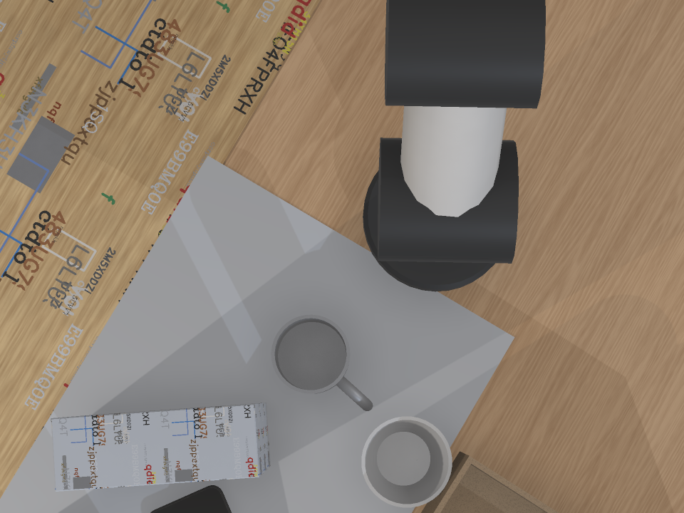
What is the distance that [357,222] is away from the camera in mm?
1598

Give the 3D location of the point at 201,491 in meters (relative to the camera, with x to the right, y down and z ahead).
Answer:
(-0.124, 0.208, 1.570)

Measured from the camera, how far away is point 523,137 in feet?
5.26

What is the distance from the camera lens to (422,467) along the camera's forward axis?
1576mm

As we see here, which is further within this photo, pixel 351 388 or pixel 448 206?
pixel 351 388

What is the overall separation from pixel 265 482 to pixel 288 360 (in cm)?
11.0

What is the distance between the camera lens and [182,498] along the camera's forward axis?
157.1 cm

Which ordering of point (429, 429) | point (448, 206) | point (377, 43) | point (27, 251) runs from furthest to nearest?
point (27, 251), point (377, 43), point (429, 429), point (448, 206)

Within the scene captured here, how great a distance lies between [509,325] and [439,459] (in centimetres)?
14.2

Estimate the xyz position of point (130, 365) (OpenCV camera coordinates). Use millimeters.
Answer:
(-189, 98, 1587)

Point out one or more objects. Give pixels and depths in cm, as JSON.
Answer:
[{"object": "cup", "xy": [406, 462], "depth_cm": 157.7}]

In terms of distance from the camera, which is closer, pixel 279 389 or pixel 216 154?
pixel 279 389

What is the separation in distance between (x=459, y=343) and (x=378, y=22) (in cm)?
29.9

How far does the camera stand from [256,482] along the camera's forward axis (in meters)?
1.58

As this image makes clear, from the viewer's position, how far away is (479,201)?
1.40 metres

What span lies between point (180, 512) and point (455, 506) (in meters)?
0.24

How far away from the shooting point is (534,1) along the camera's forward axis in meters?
1.23

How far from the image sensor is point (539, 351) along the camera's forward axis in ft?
5.21
